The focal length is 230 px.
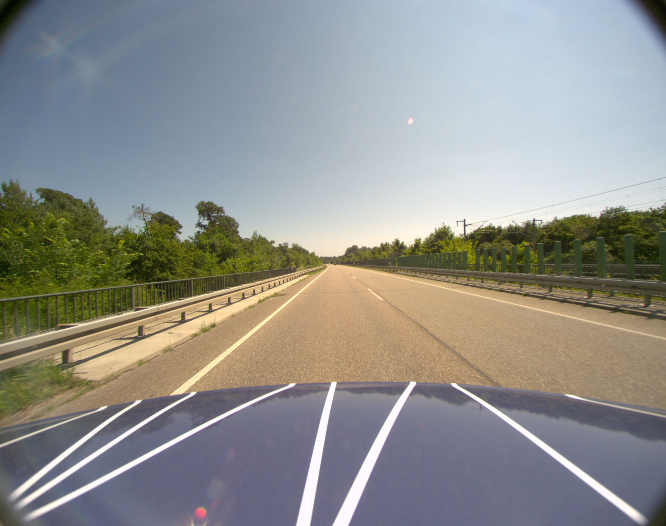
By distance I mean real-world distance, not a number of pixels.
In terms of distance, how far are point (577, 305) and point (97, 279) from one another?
17980 mm

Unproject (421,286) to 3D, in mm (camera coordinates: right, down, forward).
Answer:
(5125, 1243, 13788)

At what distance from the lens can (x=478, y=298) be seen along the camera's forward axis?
904 cm

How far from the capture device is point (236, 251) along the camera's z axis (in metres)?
45.2

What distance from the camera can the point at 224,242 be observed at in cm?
4543

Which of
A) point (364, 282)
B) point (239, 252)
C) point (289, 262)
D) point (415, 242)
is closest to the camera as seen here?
point (364, 282)

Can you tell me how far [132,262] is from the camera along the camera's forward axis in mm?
11798

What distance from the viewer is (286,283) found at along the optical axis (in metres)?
18.6

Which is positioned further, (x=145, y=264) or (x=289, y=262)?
(x=289, y=262)

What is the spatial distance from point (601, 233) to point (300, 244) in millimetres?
53408

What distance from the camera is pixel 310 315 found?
7.54 meters

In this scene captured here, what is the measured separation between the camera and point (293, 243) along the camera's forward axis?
49.5 metres

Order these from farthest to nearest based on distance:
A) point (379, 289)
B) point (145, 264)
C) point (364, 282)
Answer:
1. point (145, 264)
2. point (364, 282)
3. point (379, 289)

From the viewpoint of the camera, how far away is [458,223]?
4155 centimetres

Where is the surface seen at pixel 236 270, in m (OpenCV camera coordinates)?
(-9.36, 0.44, 22.35)

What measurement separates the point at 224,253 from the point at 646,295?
47.6 meters

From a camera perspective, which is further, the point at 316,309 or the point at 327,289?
the point at 327,289

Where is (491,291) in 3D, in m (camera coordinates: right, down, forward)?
(7.02, 1.17, 10.46)

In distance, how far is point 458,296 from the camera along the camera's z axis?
389 inches

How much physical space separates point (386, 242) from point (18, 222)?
71.6m

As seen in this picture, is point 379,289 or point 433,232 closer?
point 379,289

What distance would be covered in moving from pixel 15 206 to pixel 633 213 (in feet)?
270

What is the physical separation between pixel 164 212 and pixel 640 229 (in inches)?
4026
